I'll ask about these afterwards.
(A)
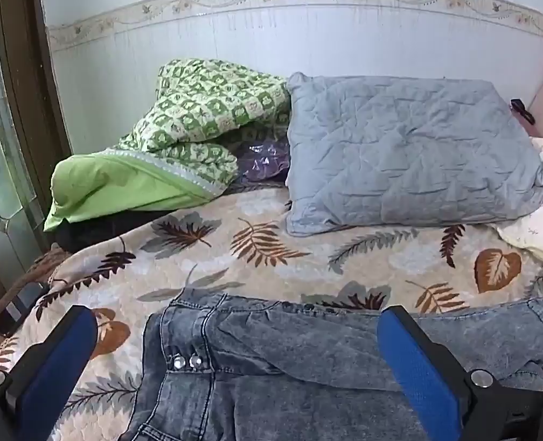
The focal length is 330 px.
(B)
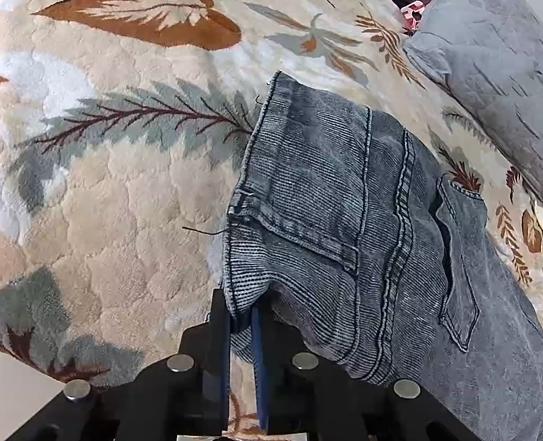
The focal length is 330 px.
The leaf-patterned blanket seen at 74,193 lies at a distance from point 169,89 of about 0.093 metres.
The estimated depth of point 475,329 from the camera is 0.241 metres.
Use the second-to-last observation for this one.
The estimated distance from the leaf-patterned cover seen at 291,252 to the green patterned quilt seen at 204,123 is 0.345 metres.
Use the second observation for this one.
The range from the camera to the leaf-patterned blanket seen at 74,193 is 0.143 metres.
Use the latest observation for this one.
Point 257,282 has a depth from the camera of 0.121 metres.
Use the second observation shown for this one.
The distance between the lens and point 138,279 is 0.150 metres.
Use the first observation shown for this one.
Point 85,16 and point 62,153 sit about 0.533 metres from each other.
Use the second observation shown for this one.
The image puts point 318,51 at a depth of 0.318 metres.
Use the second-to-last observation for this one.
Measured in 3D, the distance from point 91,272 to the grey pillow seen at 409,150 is 0.685 metres.
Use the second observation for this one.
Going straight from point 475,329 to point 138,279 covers 0.271 metres.
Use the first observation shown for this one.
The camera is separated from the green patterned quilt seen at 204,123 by 0.710 metres.
